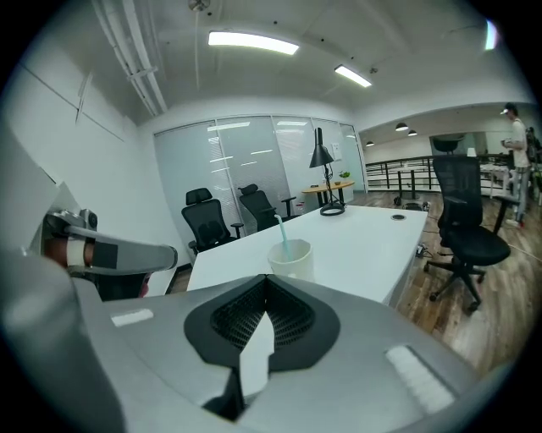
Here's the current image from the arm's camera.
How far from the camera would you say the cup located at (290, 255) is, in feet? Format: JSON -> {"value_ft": 1.0}
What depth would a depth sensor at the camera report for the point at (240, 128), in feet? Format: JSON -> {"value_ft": 6.6}
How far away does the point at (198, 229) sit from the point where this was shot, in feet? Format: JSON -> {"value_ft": 4.8}
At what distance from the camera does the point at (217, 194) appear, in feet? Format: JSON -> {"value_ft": 6.6}
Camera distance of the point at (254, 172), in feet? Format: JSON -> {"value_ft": 7.2}
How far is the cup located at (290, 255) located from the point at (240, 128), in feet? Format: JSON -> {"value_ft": 7.9}
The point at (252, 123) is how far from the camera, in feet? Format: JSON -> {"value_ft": 6.8}
